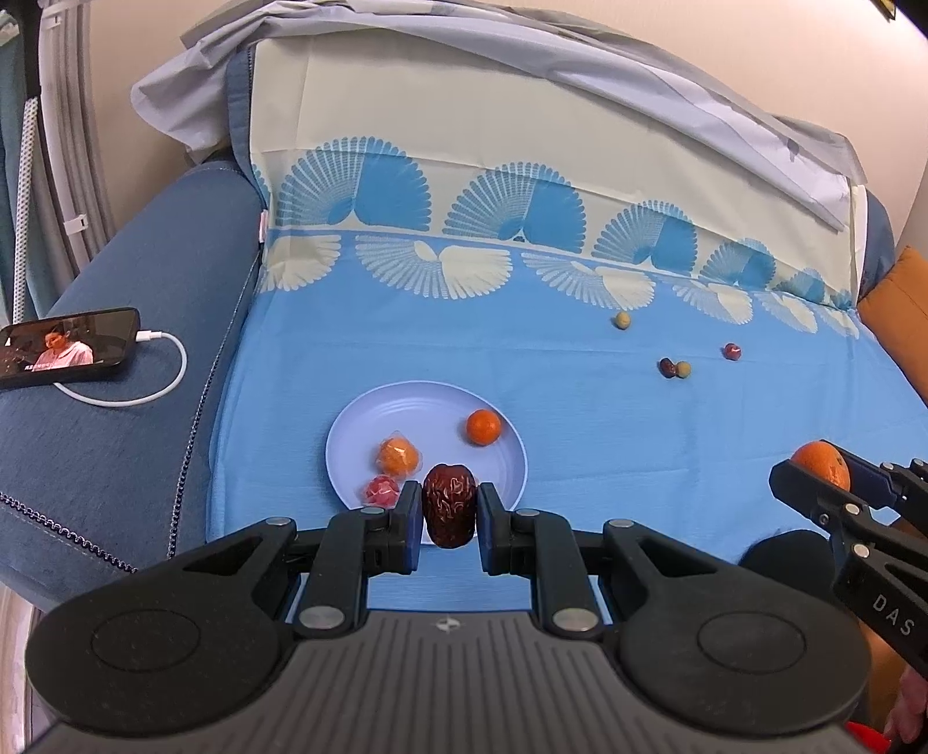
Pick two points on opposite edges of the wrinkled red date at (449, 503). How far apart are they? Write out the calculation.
Real size ≈ 2.8 cm
Edge pixels: (449, 465), (449, 548)
Apparent size = 548 - 465 = 83 px
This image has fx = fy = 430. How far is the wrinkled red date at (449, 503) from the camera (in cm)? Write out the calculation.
Depth = focal length × real size / apparent size = 430 × 2.8 / 83 = 14.5 cm
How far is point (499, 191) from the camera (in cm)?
72.2
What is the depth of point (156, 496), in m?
0.280
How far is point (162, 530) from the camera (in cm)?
27.3
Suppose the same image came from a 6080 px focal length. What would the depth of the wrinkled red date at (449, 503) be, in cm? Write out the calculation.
Depth = focal length × real size / apparent size = 6080 × 2.8 / 83 = 205.1 cm
